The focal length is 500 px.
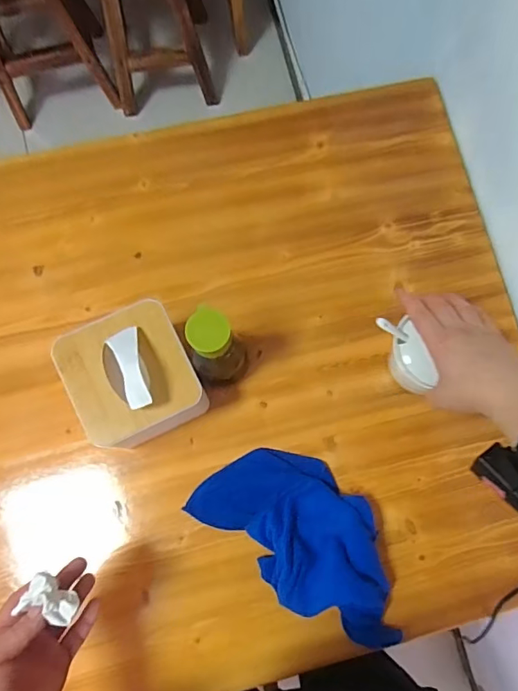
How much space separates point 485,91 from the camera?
59.5 cm

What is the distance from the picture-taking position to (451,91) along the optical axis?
659 millimetres

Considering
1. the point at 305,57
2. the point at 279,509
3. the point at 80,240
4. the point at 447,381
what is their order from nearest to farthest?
the point at 447,381, the point at 279,509, the point at 80,240, the point at 305,57

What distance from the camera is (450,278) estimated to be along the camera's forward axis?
2.071 ft

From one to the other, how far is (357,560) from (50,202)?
22.37 inches

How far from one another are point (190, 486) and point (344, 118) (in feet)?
1.653

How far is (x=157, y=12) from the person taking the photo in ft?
4.905

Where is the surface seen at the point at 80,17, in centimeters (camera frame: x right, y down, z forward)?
(-44.4, -81.5, 142.7)

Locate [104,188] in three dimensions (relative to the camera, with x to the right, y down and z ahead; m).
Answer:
(-0.190, -0.191, 0.676)

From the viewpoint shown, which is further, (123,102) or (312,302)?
(123,102)

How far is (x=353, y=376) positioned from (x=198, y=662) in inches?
14.57

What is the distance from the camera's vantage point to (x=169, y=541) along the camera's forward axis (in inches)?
21.87

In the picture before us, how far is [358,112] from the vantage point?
68.6cm

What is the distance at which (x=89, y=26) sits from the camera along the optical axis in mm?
1461

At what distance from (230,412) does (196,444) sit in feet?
0.180

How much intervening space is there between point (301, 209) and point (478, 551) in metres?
0.469

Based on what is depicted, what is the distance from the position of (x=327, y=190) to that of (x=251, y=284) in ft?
0.512

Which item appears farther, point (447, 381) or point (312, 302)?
point (312, 302)

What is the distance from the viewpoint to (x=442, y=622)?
20.71 inches

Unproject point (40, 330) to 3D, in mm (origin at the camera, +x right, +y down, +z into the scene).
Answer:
(-263, -14, 640)

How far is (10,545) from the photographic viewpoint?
0.563m

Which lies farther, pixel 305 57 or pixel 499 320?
pixel 305 57

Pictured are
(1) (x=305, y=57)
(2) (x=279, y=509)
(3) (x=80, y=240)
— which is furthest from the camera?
(1) (x=305, y=57)
